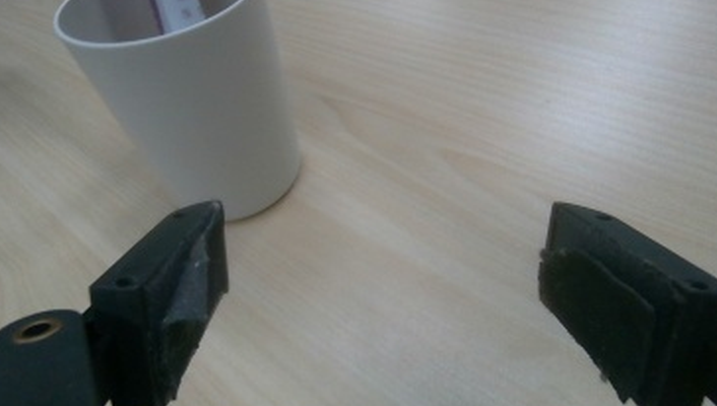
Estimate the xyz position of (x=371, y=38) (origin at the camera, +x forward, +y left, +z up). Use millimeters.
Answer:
(306, -9, 118)

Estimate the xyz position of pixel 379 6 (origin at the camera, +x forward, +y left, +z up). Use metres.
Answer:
(0.335, -0.016, 0.155)

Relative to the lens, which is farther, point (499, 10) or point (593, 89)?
point (499, 10)

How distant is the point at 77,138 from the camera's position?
10.33 inches

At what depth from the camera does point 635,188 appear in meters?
0.198

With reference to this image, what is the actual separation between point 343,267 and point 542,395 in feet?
0.284

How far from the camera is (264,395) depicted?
15.3 centimetres

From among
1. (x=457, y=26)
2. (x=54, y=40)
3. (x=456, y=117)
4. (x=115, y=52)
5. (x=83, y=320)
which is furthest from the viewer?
(x=54, y=40)

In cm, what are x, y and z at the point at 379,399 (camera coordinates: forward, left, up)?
(15.0, -0.7, -6.8)

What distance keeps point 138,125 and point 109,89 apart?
0.054ft

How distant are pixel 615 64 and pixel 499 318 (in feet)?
0.620

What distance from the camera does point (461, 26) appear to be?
1.000ft

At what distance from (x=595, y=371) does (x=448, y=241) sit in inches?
2.78

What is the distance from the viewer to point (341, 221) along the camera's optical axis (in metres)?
0.201

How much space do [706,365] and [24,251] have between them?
26.0 centimetres

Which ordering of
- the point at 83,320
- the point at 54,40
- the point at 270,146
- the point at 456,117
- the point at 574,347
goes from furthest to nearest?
the point at 54,40 > the point at 456,117 > the point at 270,146 > the point at 574,347 > the point at 83,320

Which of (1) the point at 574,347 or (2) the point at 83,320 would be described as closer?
(2) the point at 83,320

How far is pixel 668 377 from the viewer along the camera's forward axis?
0.069 meters

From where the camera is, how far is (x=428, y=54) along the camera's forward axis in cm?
28.5

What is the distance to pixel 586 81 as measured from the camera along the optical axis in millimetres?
251

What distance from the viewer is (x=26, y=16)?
393 millimetres

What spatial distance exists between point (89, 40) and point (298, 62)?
153 millimetres

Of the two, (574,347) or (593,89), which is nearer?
(574,347)
